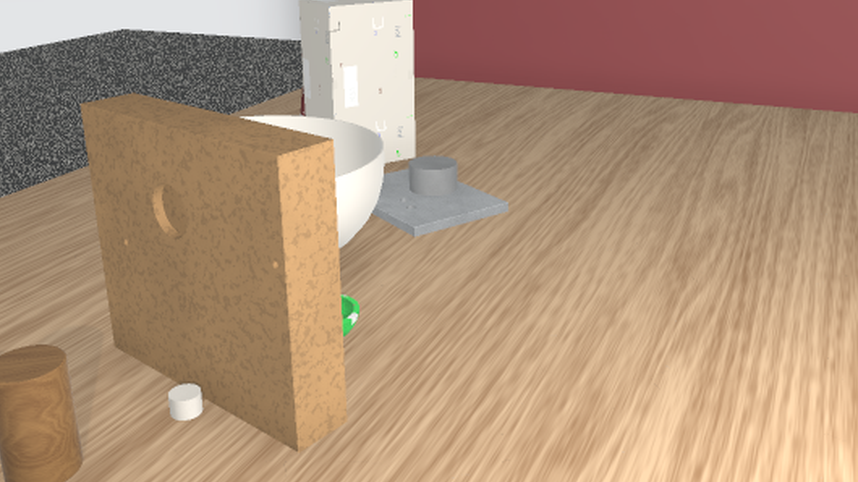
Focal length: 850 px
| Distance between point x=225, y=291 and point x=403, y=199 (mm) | 377 |
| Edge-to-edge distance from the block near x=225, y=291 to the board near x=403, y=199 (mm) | 242 |
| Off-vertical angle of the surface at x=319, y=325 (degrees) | 0 |
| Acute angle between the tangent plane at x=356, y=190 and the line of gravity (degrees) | 4 |
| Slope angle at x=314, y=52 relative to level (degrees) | 90 |
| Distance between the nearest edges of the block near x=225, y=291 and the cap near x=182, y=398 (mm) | 6 |
